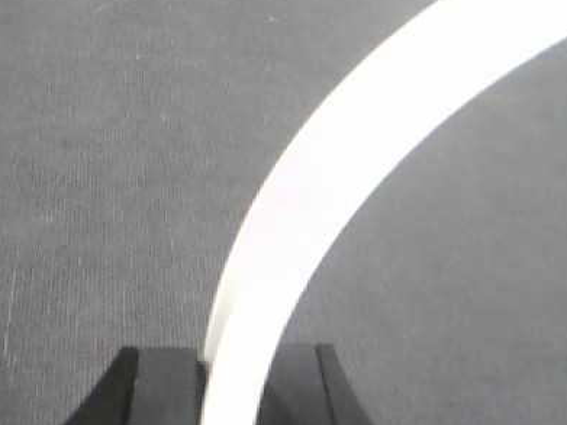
Query: Roughly how far is the white bent strip at (376,135) from the spot at (393,251) in the actual scene in inches?
Result: 16 inches
Query: Report the depth value at the spot at (179,266). I need it in inches.
Result: 16 inches
Query: how far behind the white bent strip at (376,135), depth-wise, is the spot at (115,128) in inches?
Result: 16 inches
